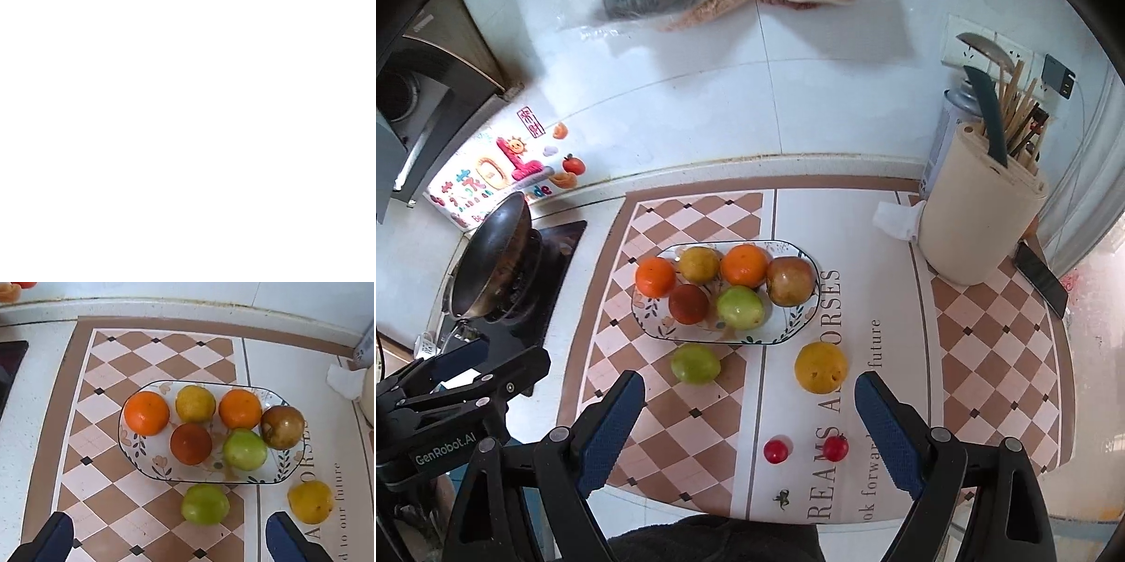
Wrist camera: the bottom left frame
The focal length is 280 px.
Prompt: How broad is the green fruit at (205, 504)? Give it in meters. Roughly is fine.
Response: 0.06 m

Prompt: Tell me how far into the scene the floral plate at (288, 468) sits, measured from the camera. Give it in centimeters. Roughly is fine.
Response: 38 cm

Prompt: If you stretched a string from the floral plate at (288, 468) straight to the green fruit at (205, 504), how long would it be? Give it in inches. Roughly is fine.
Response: 6 in

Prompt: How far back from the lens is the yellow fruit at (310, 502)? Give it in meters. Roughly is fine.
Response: 0.33 m

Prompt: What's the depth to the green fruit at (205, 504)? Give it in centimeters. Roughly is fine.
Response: 33 cm

